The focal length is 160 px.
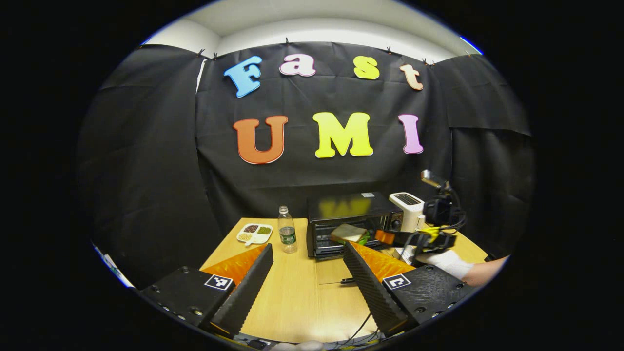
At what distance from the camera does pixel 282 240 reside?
52.2 centimetres

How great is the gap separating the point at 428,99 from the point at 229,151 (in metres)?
1.390

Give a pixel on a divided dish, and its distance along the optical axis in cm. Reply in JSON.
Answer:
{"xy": [255, 233], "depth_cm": 63.5}

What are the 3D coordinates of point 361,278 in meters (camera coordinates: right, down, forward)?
(0.039, 0.085, 0.091)

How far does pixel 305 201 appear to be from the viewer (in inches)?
34.08

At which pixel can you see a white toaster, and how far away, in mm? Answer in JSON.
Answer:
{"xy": [407, 207], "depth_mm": 522}

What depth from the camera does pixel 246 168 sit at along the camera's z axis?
81.8 centimetres

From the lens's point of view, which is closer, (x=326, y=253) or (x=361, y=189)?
(x=326, y=253)

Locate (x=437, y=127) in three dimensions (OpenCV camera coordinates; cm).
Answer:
(88.9, -41.1, 76.1)

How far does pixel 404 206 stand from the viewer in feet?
1.760

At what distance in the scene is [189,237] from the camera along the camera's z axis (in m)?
0.620

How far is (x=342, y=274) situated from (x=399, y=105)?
109.4cm

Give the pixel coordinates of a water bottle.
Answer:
[287, 228]

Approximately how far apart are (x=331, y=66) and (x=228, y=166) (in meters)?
0.944

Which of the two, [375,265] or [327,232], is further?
[327,232]

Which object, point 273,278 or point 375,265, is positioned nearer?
point 375,265

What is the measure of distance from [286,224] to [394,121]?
0.905 metres

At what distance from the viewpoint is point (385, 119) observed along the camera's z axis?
0.821 m

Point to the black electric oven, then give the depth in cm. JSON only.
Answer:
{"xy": [341, 207], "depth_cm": 51.7}

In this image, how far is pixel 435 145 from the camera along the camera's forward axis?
81.0 cm

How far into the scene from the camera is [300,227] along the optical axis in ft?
2.371
